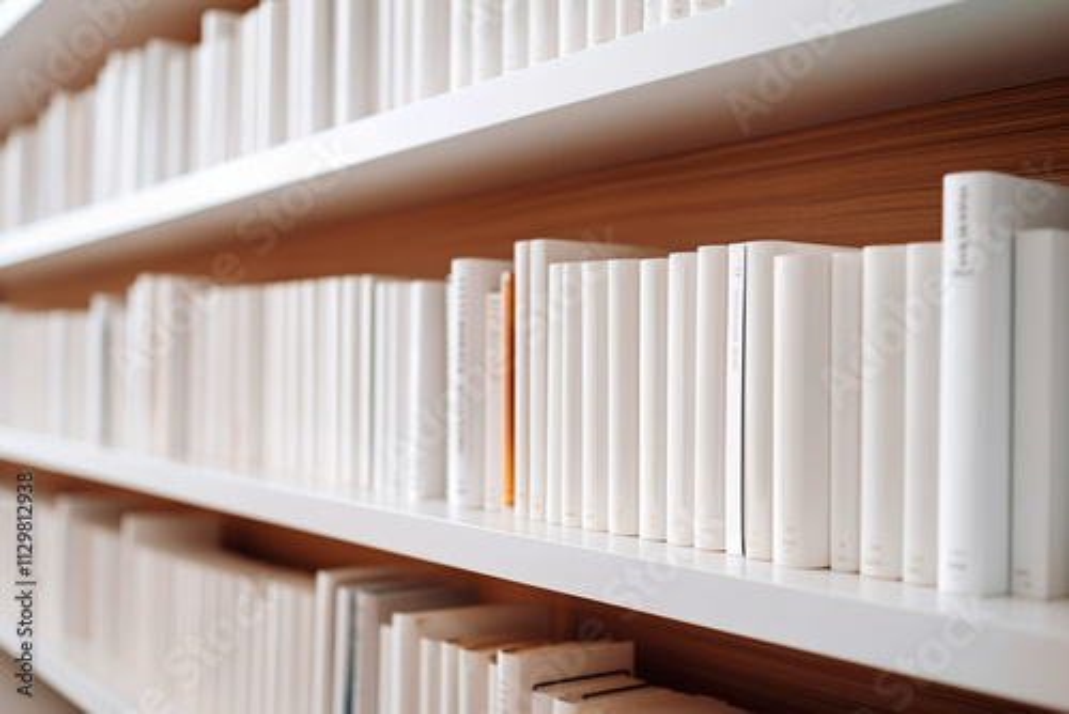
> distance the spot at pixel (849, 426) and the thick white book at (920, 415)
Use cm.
6.2 centimeters
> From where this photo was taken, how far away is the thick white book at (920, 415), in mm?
984 millimeters
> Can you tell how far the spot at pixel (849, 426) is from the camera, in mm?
1035 millimeters
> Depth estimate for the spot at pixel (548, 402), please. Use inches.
49.4 inches
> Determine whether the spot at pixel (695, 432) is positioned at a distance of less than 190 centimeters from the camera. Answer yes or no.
yes
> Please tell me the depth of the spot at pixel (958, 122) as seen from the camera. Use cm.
120.9 centimeters
